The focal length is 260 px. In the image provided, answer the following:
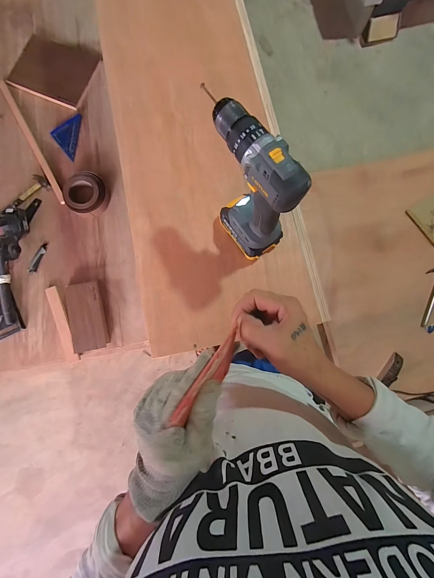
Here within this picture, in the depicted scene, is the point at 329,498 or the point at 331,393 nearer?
the point at 329,498

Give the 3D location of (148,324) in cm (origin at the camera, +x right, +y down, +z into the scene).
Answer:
(-12.8, 6.5, 47.8)

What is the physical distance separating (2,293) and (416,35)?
2.605 m

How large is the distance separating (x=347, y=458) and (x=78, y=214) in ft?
4.348

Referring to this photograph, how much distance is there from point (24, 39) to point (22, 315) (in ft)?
4.438

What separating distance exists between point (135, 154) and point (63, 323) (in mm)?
893

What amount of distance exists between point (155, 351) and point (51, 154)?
1264 millimetres

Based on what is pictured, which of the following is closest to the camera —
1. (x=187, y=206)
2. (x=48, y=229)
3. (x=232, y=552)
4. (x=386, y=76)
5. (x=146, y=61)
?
(x=232, y=552)

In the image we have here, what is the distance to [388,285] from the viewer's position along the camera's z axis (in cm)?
127.1

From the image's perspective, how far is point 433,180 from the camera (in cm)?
129.3

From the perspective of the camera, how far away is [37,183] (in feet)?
3.949

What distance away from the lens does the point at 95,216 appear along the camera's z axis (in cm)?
120.2

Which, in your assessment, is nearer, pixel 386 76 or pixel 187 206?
pixel 187 206

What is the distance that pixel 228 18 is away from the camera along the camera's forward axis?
0.594 meters

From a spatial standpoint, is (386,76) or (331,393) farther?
(386,76)

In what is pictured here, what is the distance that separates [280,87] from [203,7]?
3.370ft

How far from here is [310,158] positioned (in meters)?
1.461

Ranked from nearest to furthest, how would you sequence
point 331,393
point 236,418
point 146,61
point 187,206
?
1. point 331,393
2. point 236,418
3. point 187,206
4. point 146,61

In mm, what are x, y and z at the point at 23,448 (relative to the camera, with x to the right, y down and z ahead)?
(-918, 757, 1223)

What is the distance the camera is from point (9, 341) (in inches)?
44.35

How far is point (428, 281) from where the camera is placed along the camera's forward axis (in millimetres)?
1273

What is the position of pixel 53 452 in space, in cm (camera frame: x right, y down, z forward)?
(-80.2, 80.6, 126.6)

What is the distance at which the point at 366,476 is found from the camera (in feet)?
0.726
